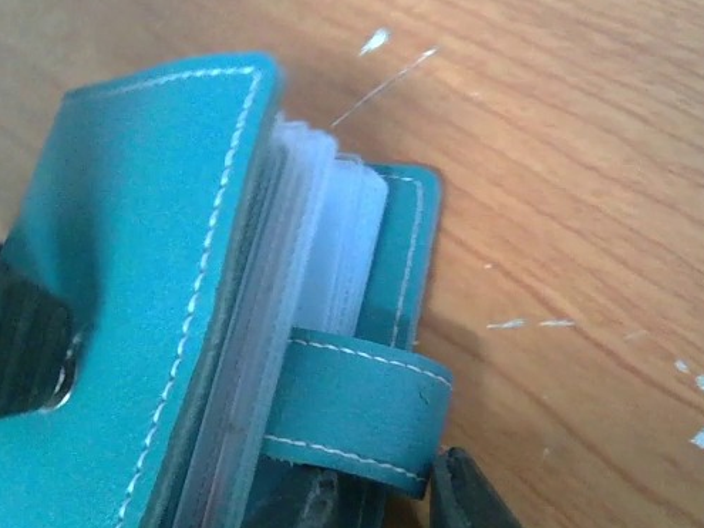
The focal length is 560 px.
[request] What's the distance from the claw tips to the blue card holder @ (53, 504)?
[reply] 5.1 centimetres
